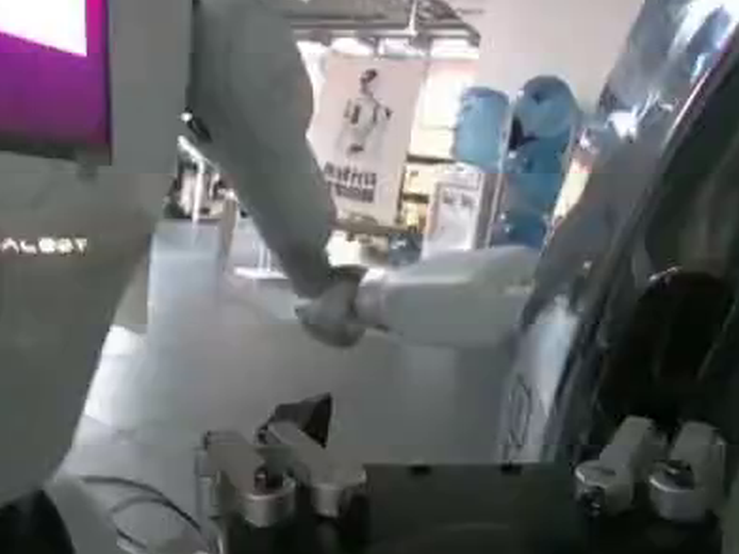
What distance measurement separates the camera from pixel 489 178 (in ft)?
10.110

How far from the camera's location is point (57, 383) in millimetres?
388

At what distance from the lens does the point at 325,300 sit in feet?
2.164

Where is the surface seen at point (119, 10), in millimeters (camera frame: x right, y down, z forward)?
(-140, -151, 353)

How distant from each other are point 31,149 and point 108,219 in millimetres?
57

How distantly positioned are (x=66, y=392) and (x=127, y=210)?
0.125 meters

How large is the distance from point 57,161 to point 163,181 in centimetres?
7.5

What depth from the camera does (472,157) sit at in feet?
10.049

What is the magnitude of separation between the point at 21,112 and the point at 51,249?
71 mm

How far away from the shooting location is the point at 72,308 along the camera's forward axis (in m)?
0.367

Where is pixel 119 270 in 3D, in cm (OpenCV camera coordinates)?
(-14.8, -0.4, 37.9)

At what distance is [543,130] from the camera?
9.730ft

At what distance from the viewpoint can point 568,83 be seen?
294.3cm

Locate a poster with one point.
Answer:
(362, 138)

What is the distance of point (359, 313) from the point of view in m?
0.652

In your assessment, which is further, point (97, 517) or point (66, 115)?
point (97, 517)
